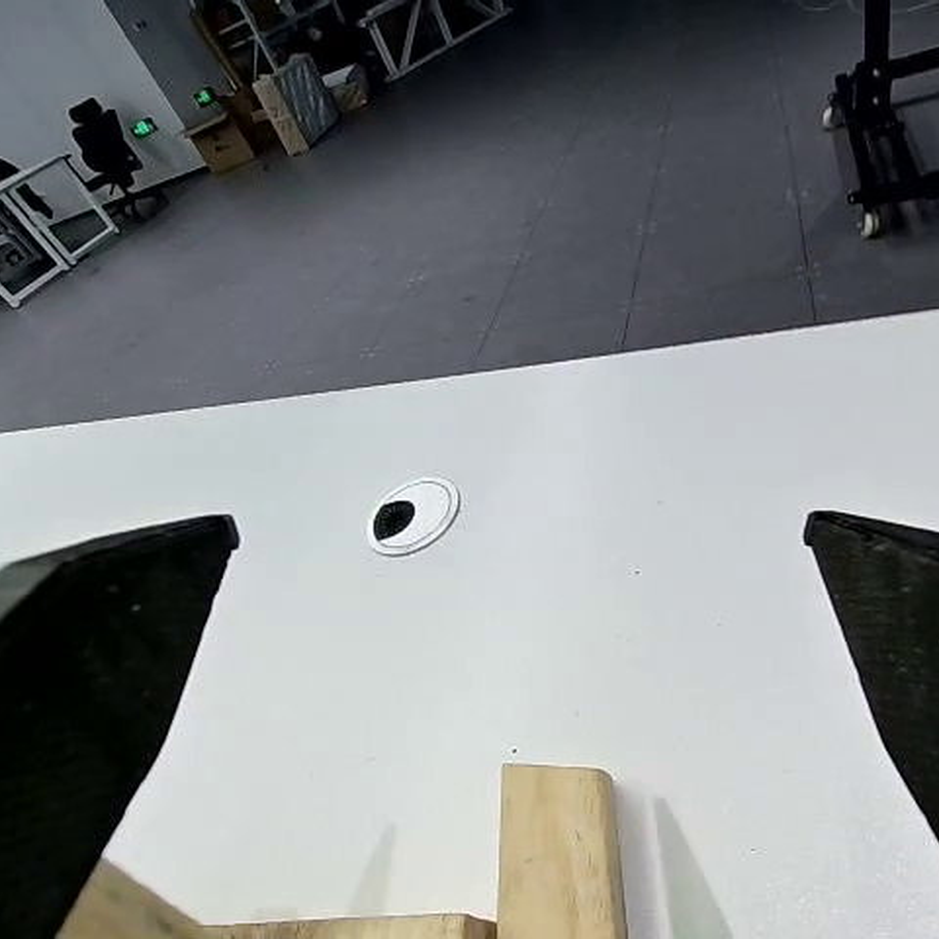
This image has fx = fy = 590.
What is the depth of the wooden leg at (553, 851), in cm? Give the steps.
Real span ≈ 3.7 cm
Endpoints: (501, 851), (617, 851)
Apparent span = 617 - 501 = 116 px
Depth = focal length * real span / apparent span = 590 * 3.7 / 116 = 18.8 cm
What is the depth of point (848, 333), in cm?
32.0
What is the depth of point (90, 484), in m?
0.534
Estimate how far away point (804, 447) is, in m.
0.281
